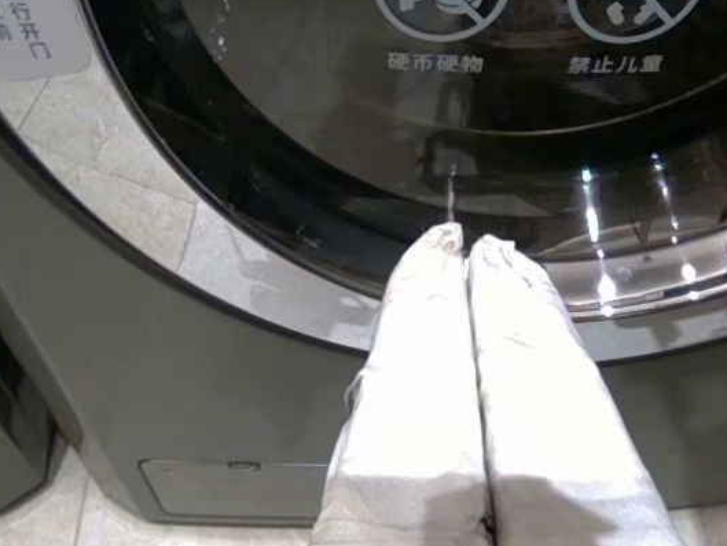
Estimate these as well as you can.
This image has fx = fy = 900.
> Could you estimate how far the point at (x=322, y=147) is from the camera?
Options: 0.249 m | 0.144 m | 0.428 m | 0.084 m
0.428 m
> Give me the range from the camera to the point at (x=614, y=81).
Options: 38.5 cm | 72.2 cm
38.5 cm
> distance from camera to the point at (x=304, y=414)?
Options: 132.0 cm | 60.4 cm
60.4 cm
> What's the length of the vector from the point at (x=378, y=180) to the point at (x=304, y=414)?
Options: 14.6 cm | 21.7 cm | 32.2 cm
21.7 cm
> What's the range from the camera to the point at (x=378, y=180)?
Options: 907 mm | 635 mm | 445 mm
445 mm
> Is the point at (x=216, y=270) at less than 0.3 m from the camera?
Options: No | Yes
No
